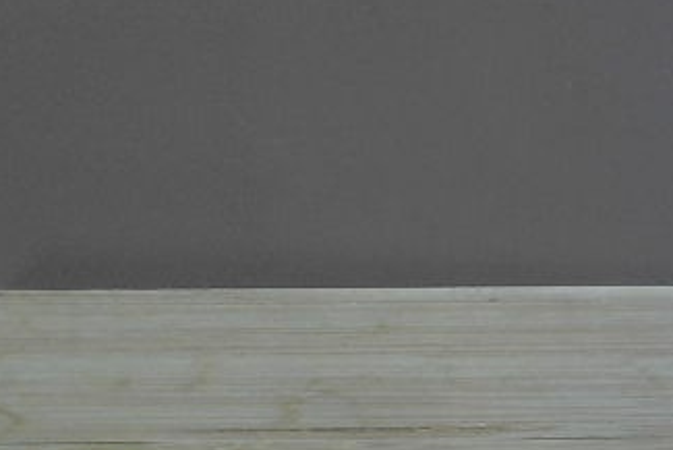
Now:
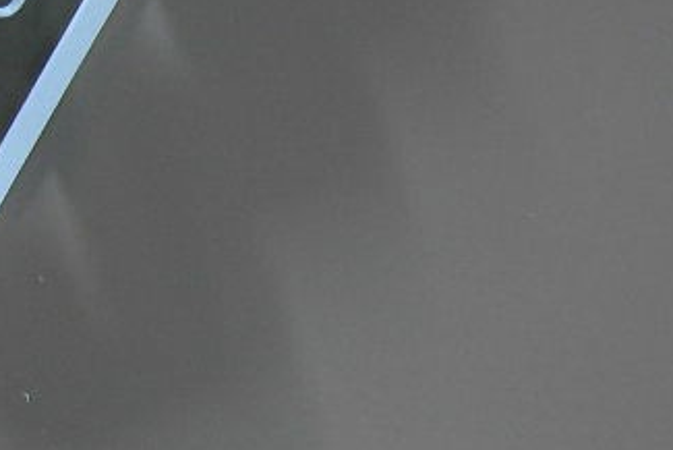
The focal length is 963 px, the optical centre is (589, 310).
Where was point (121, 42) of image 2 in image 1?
out of view
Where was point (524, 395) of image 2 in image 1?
out of view
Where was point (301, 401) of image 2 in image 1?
out of view
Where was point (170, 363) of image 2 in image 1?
out of view
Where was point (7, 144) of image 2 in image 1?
out of view
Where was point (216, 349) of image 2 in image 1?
out of view
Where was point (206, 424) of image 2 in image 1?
out of view
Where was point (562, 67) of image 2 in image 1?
out of view
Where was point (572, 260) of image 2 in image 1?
out of view
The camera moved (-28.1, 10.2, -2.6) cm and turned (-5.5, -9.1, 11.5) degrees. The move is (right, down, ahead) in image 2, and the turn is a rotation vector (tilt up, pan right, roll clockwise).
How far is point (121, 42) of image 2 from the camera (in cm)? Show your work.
Same point in image 1: out of view, so can't triangulate
Estimated depth ~ 34.8 cm
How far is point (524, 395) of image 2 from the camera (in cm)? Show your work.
Same point in image 1: out of view, so can't triangulate
Estimated depth ~ 33.1 cm
